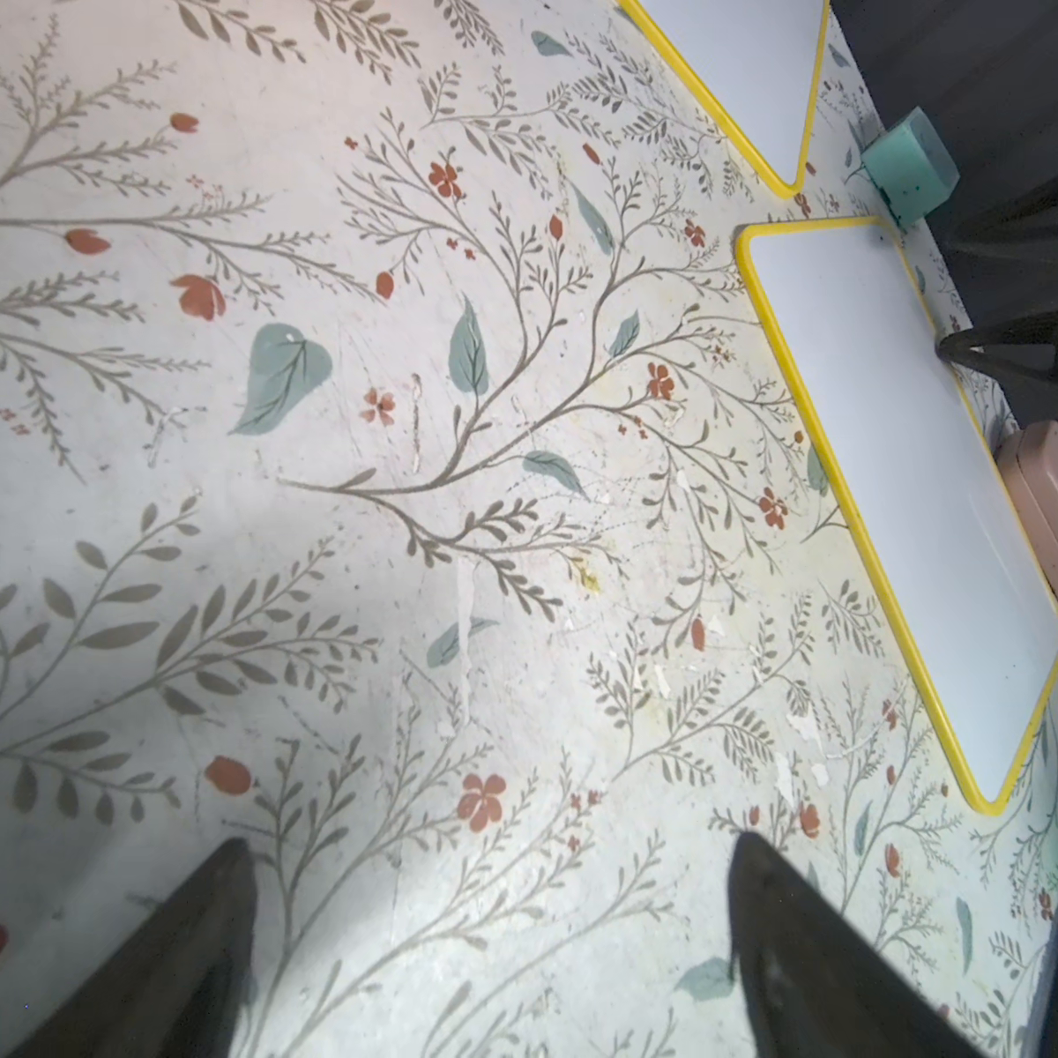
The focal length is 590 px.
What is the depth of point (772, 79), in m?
0.368
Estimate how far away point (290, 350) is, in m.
0.154
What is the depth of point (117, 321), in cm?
13.3
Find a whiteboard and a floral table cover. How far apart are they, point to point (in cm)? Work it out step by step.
Whiteboard: pixel (890, 424), depth ~ 34.2 cm
Floral table cover: pixel (233, 468), depth ~ 13.9 cm
Difference in the image plane ~ 29.5 cm
Depth difference = 34.2 - 13.9 = 20.3 cm
Distance = sqrt(difference in the image plane**2 + depth difference**2) = sqrt(29.5**2 + 20.3**2) = 35.8 cm
